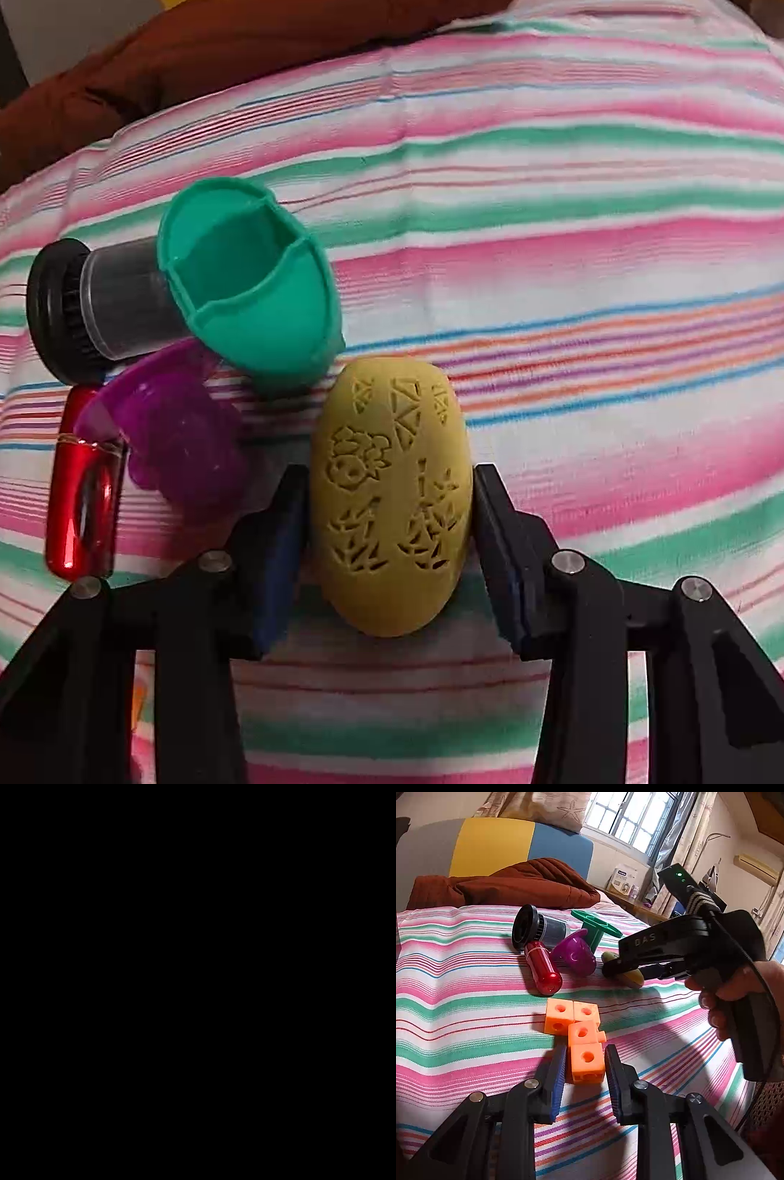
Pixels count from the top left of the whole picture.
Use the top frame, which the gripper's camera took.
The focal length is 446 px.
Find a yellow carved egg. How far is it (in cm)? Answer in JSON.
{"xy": [393, 505], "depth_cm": 9.8}
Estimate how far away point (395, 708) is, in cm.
9.5
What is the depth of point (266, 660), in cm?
10.5
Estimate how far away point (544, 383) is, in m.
0.134
